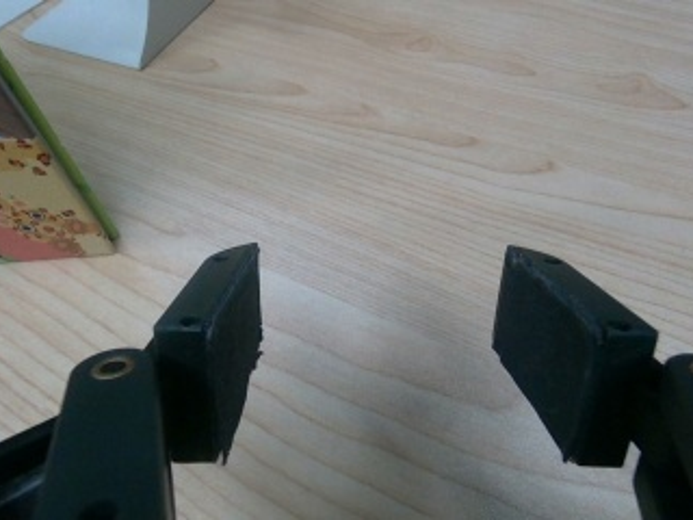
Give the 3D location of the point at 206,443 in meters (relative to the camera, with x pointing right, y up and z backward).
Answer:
(-0.022, -0.029, -0.074)

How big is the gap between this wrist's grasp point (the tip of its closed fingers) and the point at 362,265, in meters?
0.06

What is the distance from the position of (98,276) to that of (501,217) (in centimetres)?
15.3

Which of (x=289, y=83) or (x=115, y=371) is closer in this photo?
(x=115, y=371)

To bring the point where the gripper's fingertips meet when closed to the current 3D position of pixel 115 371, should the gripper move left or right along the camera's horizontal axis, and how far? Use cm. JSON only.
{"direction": "left", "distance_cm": 3.8}

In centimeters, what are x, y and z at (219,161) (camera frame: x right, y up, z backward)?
(-5.4, 4.2, -20.0)

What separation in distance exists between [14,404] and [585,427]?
16.0cm

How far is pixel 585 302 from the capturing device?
7.6 centimetres

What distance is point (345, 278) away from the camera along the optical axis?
0.17 meters

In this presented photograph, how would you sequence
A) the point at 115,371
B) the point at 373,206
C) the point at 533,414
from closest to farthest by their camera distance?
the point at 115,371 < the point at 533,414 < the point at 373,206

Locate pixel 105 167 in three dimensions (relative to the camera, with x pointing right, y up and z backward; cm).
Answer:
(-10.4, 4.0, -19.9)

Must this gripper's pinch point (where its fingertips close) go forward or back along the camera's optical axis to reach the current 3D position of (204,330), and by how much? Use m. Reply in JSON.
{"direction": "back", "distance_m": 0.044}

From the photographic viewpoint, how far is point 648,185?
0.19m

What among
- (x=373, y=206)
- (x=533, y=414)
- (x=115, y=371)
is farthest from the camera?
(x=373, y=206)

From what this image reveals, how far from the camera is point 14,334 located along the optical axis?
0.16 metres

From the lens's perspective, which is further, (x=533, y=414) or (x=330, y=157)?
(x=330, y=157)

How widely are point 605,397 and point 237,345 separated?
0.06 m

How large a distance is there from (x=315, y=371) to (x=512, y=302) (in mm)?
76

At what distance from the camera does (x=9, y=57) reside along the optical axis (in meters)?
0.24

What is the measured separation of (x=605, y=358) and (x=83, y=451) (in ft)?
0.23

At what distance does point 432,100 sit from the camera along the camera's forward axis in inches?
8.62

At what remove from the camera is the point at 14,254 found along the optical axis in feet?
0.56

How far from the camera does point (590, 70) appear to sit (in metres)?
0.23

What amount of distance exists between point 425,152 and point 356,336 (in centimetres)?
8.9

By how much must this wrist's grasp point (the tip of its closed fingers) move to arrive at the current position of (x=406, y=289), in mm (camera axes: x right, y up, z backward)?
(15, -4, -54)

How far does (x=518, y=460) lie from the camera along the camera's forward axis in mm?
137
